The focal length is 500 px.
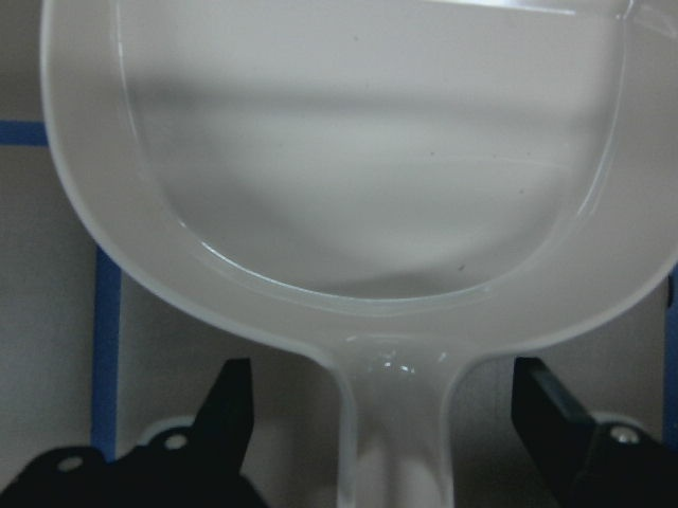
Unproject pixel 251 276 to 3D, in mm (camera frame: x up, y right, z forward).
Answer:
(-9, -37, 189)

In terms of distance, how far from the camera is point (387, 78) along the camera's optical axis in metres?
0.199

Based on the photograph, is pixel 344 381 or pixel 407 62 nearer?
pixel 344 381

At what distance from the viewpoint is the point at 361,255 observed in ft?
0.638

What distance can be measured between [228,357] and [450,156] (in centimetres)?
11.8

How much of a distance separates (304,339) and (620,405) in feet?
0.465

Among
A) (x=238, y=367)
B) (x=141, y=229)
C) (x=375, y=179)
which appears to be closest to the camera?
(x=238, y=367)

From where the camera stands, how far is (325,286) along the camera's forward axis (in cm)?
19.3

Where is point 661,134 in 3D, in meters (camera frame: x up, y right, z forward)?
(0.045, 0.120, 0.189)

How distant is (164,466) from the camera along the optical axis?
92 mm

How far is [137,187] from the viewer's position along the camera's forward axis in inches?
7.12

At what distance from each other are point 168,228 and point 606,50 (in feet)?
0.632

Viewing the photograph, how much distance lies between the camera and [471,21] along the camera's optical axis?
0.204 meters

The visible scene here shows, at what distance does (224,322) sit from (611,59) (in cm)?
18.9

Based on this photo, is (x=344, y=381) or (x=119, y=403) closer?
(x=344, y=381)

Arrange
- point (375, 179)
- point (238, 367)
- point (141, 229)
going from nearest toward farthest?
point (238, 367)
point (141, 229)
point (375, 179)

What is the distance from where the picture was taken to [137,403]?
18.7cm

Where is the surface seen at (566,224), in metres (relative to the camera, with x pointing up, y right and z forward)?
(0.011, 0.089, 0.201)

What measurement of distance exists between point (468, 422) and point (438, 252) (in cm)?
6.9

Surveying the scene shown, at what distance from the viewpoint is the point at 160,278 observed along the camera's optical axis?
15.4 centimetres

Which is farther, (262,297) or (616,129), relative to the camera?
(616,129)

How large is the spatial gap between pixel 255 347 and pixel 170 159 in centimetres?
8.0

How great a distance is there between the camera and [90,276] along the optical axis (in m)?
0.188
